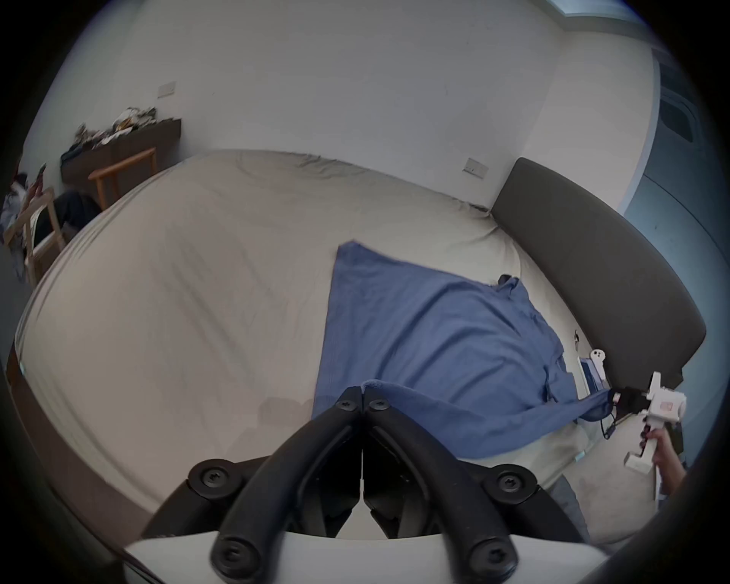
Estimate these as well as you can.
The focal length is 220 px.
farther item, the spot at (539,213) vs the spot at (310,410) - The spot at (539,213).
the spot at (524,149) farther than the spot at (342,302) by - 60.3 centimetres.
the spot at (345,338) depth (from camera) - 34.7 centimetres.
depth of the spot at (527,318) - 53.5 centimetres.
